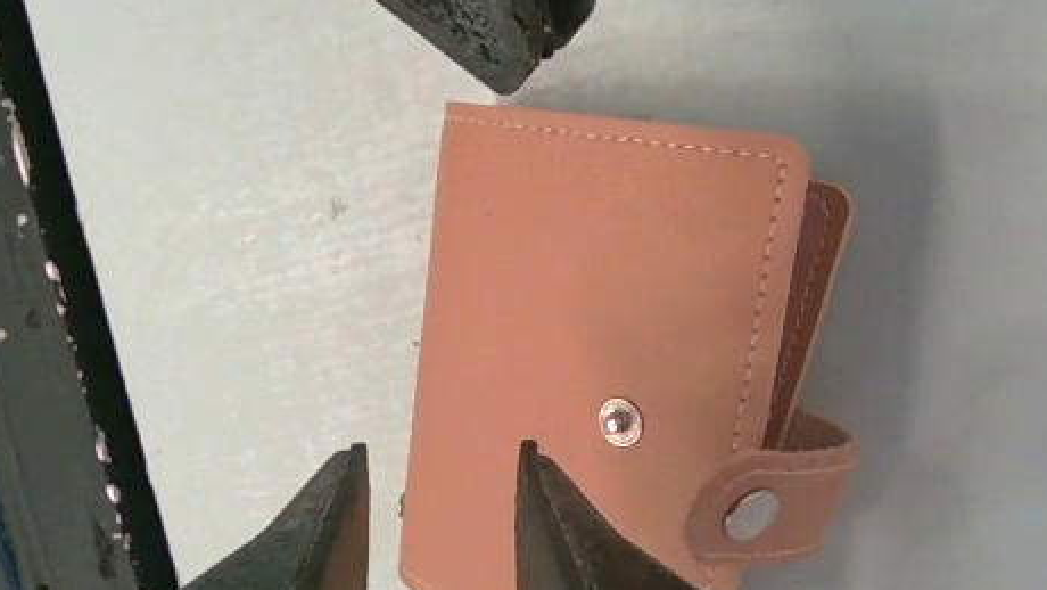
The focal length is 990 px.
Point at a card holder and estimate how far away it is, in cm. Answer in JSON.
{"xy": [638, 238], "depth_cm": 16.9}
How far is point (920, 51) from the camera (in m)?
0.162
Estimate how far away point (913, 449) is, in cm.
17.6
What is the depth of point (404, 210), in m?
0.220
